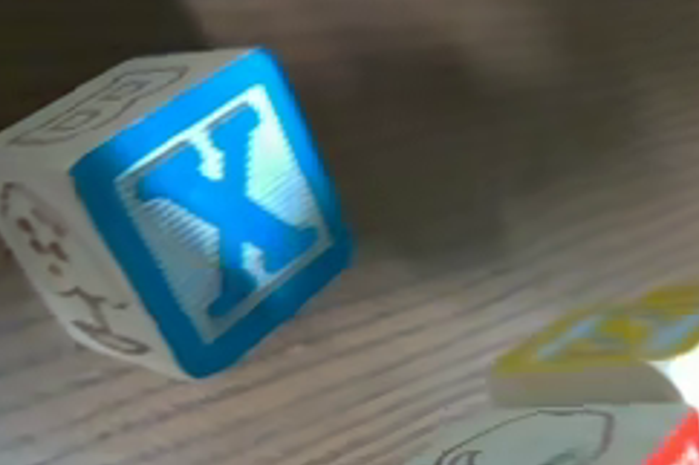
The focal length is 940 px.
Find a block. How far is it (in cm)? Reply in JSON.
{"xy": [151, 192], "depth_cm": 10.3}
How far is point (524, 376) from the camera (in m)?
0.134
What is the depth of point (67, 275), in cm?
11.4
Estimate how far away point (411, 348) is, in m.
0.180
